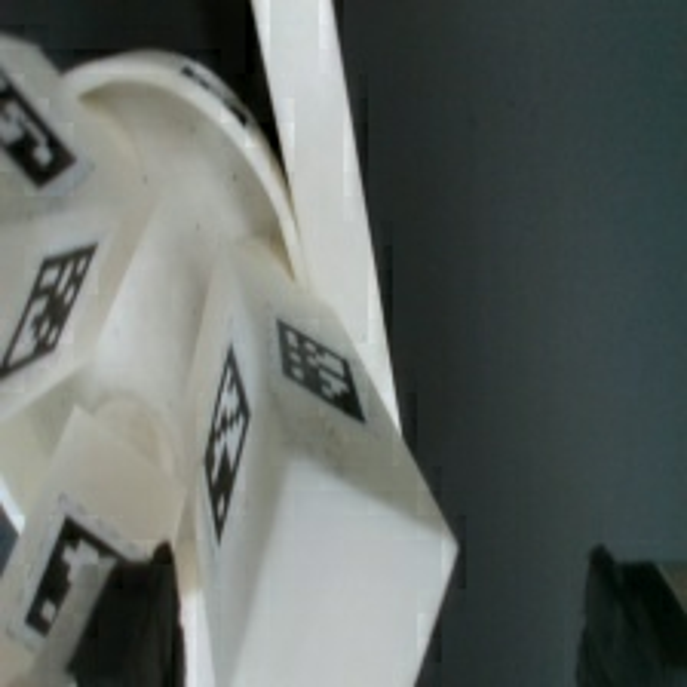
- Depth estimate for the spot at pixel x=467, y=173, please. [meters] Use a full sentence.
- Looking through the camera, the spot at pixel x=467, y=173 is about 0.178 m away.
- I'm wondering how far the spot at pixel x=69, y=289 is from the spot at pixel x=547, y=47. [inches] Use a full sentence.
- The distance of the spot at pixel x=547, y=47 from the spot at pixel x=69, y=289 is about 6.2 in.
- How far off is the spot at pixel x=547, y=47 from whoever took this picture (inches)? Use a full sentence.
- The distance between the lens and the spot at pixel x=547, y=47 is 6.8 in.
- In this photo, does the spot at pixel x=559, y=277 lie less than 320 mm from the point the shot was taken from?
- yes
